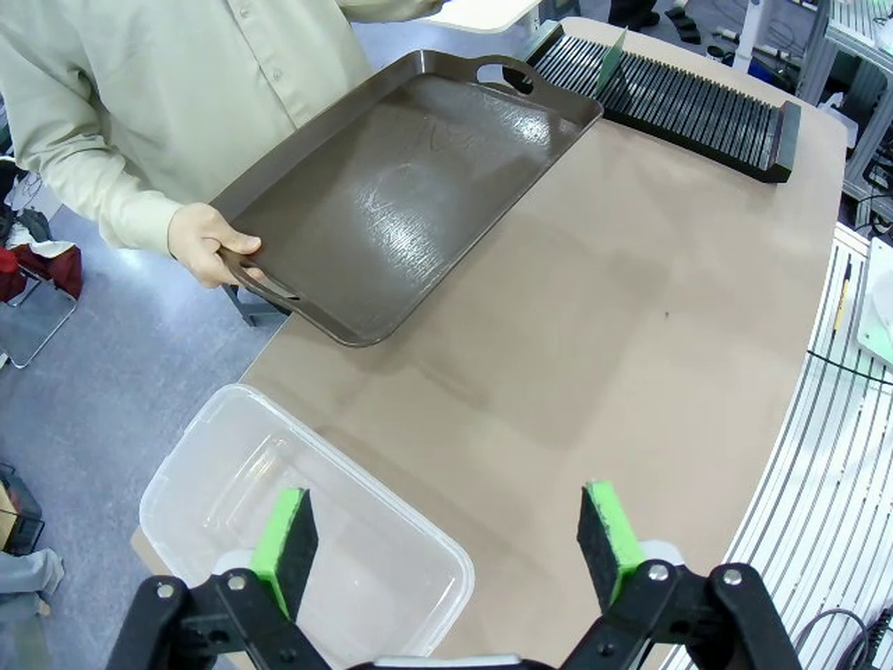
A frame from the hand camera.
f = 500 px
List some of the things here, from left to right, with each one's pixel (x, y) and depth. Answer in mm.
1. gray folding chair: [28, 321], 1932 mm
2. clear plastic container: [385, 579], 487 mm
3. black slotted rack: [755, 138], 628 mm

